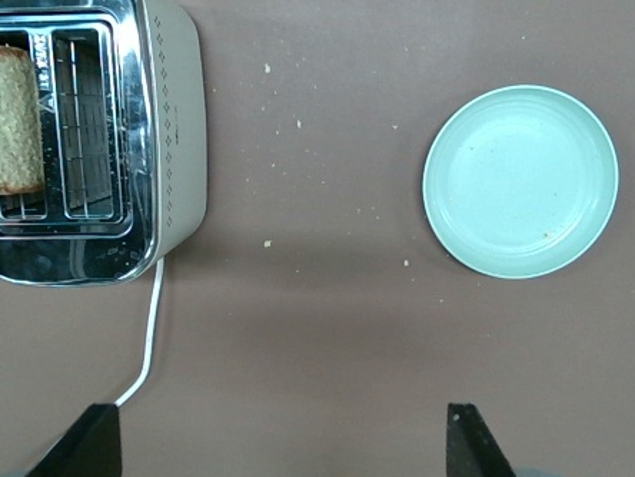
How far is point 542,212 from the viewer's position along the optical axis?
578 millimetres

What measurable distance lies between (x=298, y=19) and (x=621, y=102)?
342mm

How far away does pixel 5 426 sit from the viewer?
25.98 inches

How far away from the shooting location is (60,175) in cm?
41.3

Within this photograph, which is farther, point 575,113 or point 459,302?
point 459,302

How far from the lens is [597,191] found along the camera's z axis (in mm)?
564

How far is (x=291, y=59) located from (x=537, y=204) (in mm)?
297

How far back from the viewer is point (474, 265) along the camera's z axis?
0.58 m

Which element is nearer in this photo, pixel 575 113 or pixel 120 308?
pixel 575 113

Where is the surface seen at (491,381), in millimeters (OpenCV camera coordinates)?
(194, 159, 627)

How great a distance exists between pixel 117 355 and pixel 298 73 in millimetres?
373

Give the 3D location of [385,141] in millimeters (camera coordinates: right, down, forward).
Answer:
(71, -102, 574)

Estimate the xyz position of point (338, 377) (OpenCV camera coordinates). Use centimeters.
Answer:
(2.3, 15.5, 63.2)

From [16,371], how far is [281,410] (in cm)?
30.7

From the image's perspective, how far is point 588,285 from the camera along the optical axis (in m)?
0.60

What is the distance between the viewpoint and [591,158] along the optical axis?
1.835 ft

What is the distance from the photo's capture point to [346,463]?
654 mm

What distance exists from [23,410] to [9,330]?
98 millimetres

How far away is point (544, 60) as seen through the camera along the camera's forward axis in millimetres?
551

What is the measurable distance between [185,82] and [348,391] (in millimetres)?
377

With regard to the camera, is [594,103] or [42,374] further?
[42,374]
